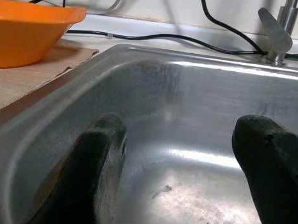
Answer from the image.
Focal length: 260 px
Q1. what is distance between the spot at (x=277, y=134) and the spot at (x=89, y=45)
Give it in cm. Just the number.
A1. 39.4

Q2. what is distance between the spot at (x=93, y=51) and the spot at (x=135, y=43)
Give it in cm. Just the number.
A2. 11.1

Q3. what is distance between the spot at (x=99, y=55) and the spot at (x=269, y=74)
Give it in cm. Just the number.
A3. 26.1

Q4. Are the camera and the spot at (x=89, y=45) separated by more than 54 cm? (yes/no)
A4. No.

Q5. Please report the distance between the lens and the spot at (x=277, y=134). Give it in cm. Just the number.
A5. 7.7

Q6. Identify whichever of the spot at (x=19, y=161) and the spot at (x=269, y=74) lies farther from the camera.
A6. spot at (x=269, y=74)

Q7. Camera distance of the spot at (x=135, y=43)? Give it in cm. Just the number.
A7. 47.7

